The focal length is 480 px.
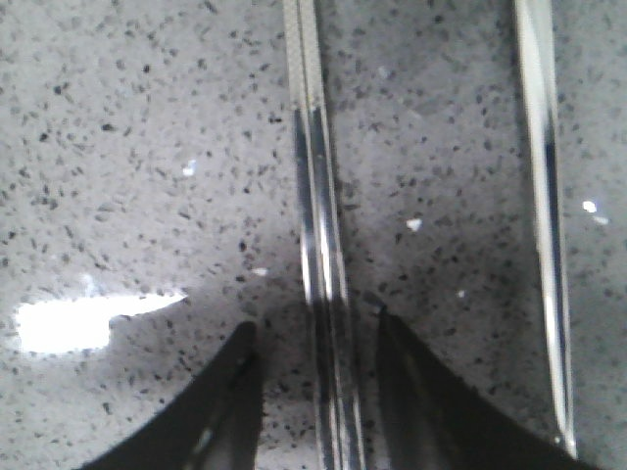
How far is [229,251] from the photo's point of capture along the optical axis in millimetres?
122

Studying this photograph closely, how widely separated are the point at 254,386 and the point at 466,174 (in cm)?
7.3

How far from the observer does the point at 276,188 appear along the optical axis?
0.121m

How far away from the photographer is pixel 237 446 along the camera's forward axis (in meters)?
0.089

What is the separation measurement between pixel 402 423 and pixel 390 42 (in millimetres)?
87

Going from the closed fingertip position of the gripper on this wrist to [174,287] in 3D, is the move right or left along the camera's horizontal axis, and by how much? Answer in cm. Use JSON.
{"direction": "left", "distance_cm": 3.7}

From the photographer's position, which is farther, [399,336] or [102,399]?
[102,399]

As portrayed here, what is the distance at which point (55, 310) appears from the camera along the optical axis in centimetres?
12.2

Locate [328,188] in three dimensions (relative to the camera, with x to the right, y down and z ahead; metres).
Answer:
(0.005, -0.009, 0.122)

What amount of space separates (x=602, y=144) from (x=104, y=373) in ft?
0.458

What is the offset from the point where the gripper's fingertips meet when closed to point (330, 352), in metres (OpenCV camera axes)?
(0.002, 0.002, 0.009)

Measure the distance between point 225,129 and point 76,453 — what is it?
0.302ft

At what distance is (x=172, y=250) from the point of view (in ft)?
0.400

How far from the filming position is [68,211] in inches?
4.72

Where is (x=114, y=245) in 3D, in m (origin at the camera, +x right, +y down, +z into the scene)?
(-0.049, 0.005, 0.121)

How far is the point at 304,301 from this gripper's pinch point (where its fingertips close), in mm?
15

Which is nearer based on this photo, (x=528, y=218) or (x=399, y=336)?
(x=399, y=336)

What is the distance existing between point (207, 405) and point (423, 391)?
3.6cm

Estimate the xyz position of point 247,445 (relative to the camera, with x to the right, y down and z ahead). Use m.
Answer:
(-0.013, 0.045, 0.098)

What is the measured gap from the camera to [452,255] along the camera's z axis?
0.409 ft

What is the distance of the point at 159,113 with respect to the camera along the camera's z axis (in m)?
0.119

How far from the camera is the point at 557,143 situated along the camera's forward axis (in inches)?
4.85

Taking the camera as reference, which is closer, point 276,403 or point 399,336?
point 399,336

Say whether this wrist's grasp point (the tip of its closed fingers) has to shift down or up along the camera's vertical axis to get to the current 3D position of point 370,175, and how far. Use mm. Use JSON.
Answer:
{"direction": "up", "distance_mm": 44}
